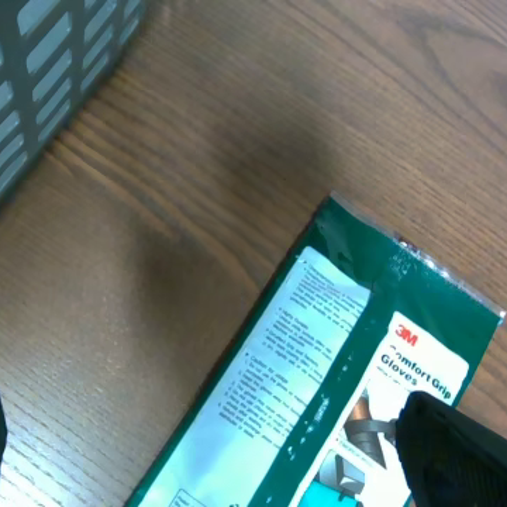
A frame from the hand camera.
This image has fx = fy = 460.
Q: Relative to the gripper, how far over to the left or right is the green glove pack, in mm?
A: 103 millimetres to the right
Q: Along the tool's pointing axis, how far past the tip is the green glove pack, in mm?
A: 160 millimetres
